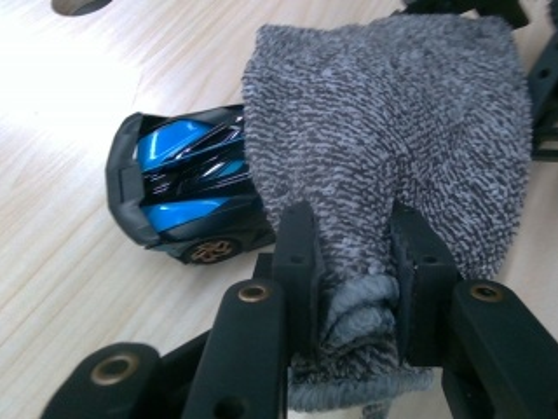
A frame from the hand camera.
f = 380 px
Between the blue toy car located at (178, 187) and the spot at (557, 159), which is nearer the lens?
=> spot at (557, 159)
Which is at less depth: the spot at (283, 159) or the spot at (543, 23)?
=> spot at (283, 159)
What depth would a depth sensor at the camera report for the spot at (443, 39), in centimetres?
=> 13.3
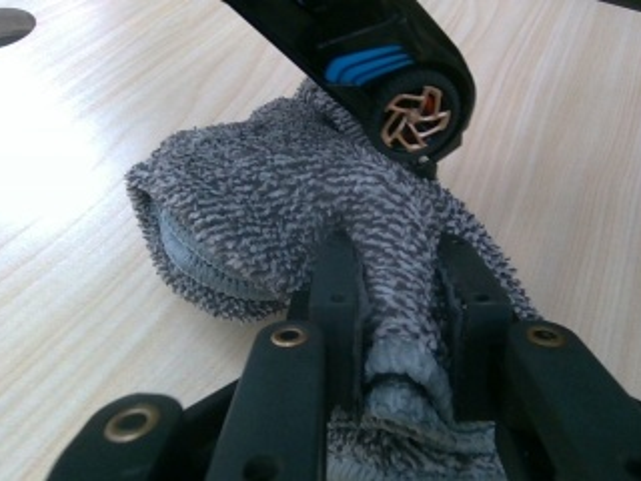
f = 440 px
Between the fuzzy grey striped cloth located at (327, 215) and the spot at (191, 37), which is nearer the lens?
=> fuzzy grey striped cloth located at (327, 215)
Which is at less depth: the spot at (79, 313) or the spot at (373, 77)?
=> spot at (373, 77)
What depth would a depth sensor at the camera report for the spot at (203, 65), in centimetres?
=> 25.8
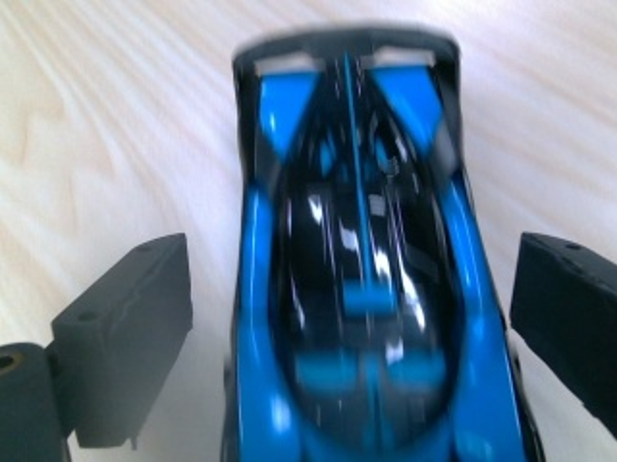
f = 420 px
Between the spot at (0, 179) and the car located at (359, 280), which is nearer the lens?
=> car located at (359, 280)
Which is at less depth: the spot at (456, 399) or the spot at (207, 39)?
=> spot at (456, 399)
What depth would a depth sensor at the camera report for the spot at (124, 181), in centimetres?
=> 14.9
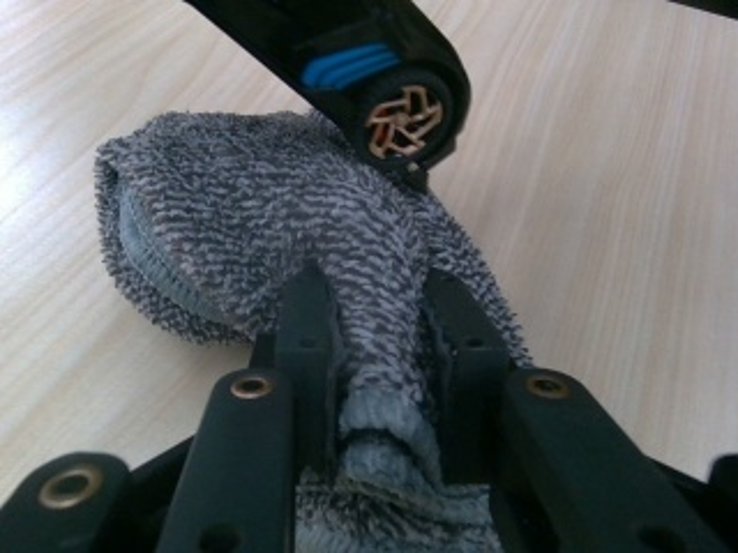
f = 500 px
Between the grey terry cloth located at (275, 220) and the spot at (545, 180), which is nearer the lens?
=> grey terry cloth located at (275, 220)
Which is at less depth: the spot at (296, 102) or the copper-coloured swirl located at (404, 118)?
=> copper-coloured swirl located at (404, 118)
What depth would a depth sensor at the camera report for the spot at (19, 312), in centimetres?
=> 14.8
